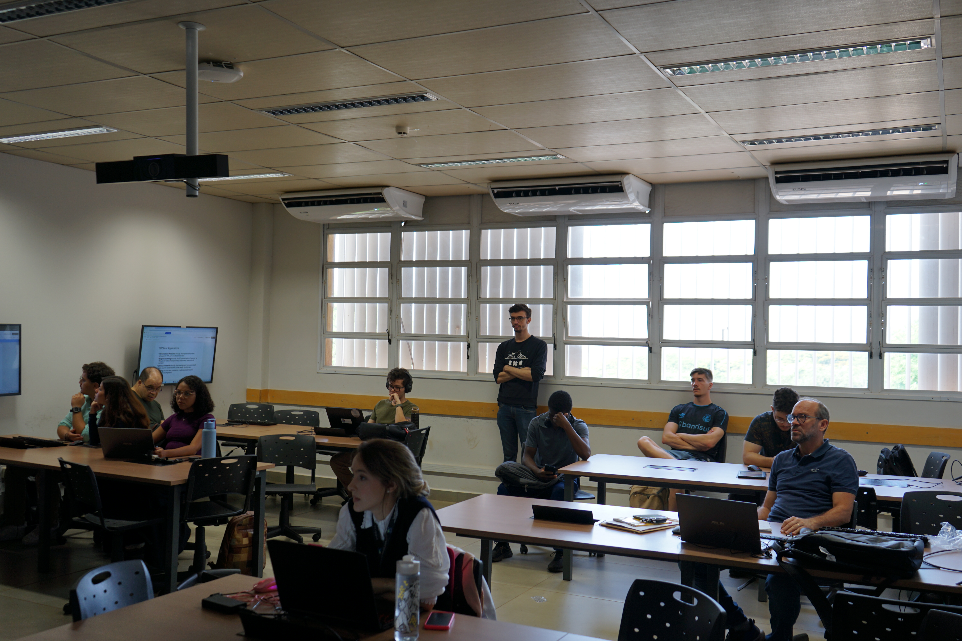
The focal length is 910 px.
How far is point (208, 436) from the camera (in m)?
6.18
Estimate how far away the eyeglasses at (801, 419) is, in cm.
460.3
